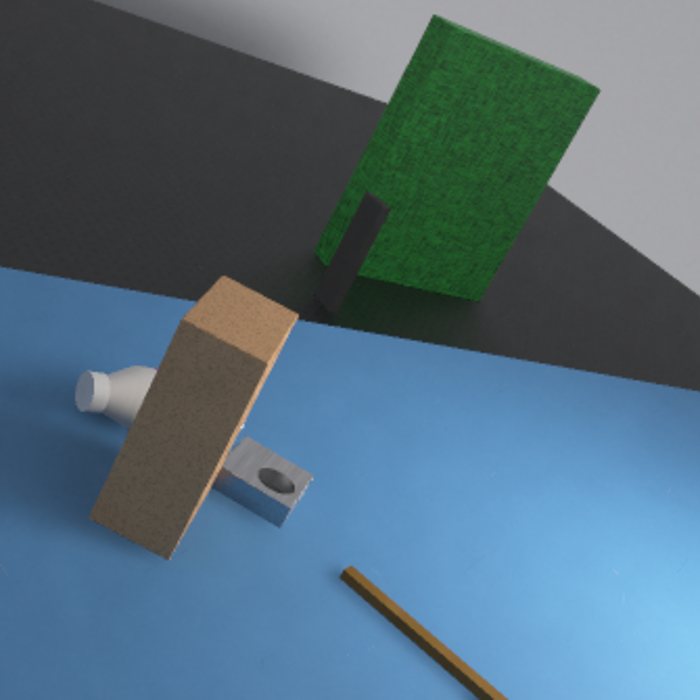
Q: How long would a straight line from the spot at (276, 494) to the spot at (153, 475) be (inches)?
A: About 5.6 inches.
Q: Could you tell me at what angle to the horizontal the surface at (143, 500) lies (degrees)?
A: About 90 deg.
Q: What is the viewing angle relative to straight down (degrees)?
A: About 69 deg.
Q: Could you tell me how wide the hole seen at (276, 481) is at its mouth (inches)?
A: About 1.2 inches.
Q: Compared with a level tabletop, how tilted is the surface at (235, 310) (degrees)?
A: About 0 deg.
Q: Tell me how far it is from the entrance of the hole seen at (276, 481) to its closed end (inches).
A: About 0.5 inches.
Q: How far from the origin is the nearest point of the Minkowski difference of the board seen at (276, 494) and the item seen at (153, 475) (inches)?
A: About 0.3 inches.
